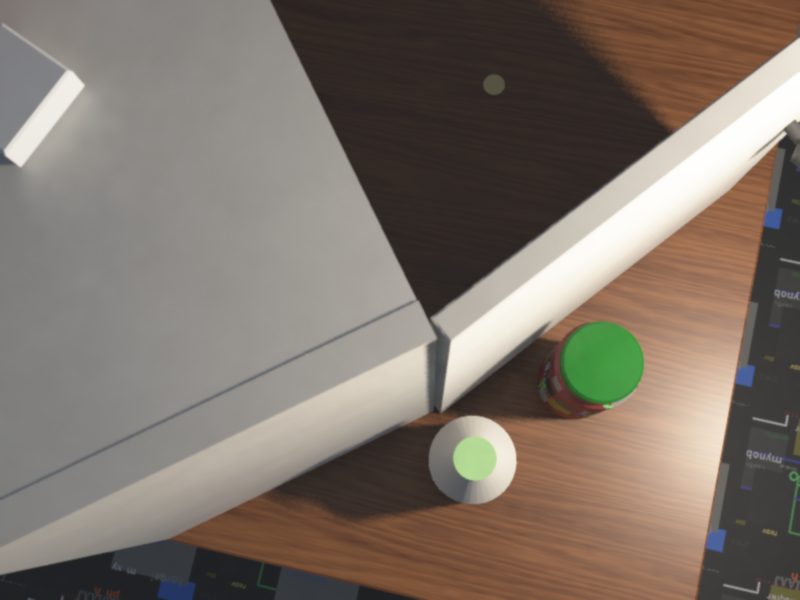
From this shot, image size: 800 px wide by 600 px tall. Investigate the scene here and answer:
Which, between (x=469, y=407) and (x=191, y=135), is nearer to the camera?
(x=191, y=135)

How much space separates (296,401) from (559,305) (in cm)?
31.7

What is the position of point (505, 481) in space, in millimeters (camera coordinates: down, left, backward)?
(131, -76, -794)

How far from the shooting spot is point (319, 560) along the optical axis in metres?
0.90

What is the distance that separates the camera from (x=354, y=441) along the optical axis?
0.82m

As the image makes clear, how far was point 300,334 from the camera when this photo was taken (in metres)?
0.46

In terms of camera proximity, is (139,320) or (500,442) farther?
(500,442)

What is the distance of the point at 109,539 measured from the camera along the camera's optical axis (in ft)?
2.13

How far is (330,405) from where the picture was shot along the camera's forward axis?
1.686ft

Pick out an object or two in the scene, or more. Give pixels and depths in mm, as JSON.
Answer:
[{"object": "coin", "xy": [494, 84], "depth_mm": 961}, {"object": "block", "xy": [30, 94], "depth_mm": 460}]

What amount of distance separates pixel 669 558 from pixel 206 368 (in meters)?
0.56

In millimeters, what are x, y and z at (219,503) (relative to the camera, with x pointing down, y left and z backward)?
(146, 130, -788)

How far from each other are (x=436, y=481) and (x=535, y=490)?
137 millimetres

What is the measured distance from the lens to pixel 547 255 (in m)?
0.46

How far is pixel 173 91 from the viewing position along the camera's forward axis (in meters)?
0.48

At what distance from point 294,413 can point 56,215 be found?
0.437 feet

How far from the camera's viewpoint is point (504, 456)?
788 millimetres

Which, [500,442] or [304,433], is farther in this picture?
[500,442]
